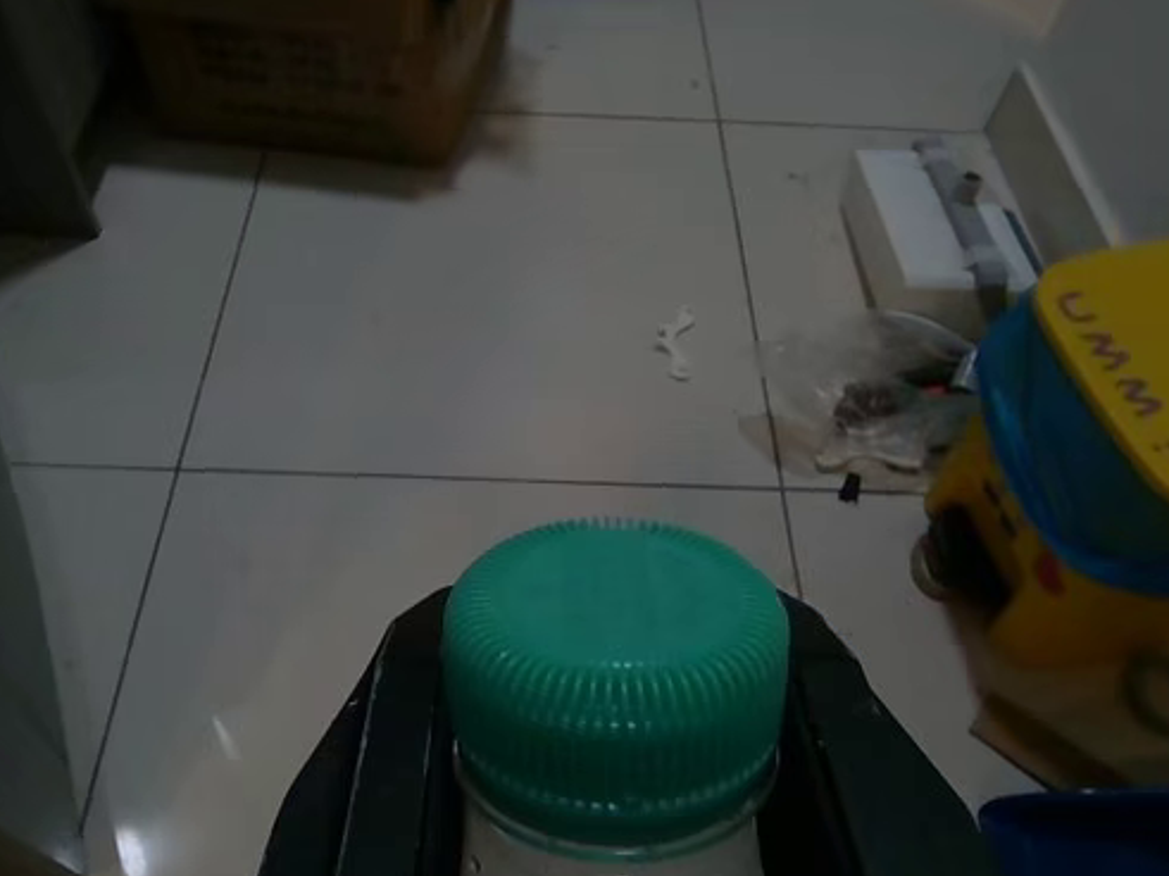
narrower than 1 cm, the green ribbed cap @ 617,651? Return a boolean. false
